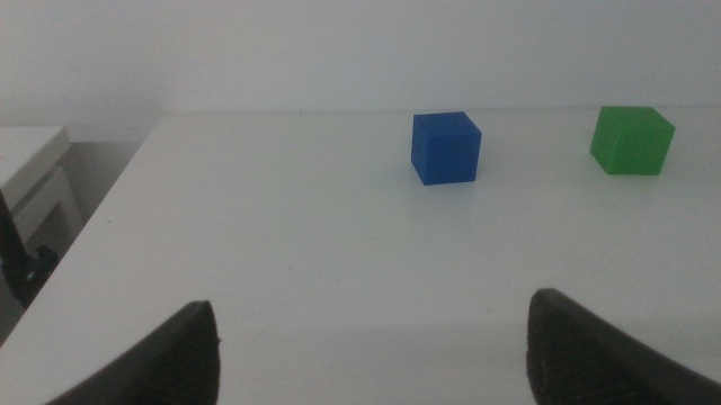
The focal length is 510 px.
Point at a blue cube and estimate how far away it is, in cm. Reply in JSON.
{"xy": [446, 146], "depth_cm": 46.2}
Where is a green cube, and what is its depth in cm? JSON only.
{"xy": [633, 140], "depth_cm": 47.6}
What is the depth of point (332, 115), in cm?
63.3
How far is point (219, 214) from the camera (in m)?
0.441
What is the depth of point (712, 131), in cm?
59.0
